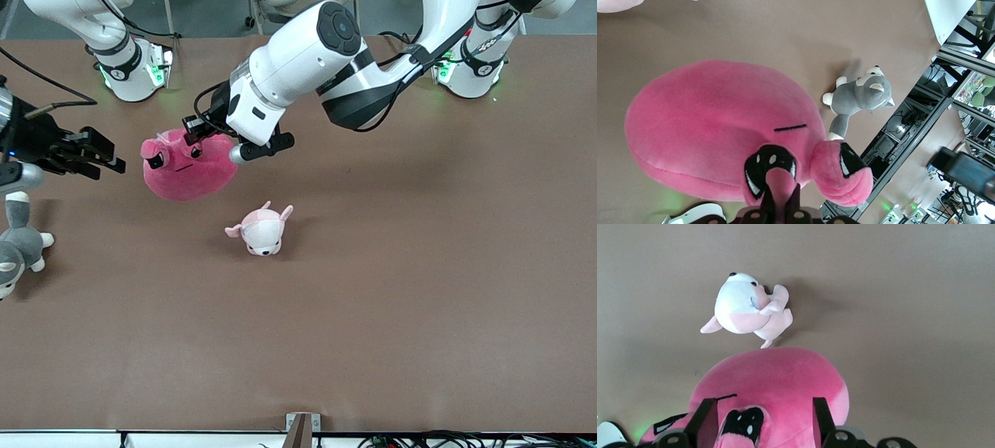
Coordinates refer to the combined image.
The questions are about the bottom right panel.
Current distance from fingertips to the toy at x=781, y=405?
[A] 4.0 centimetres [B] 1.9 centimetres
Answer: A
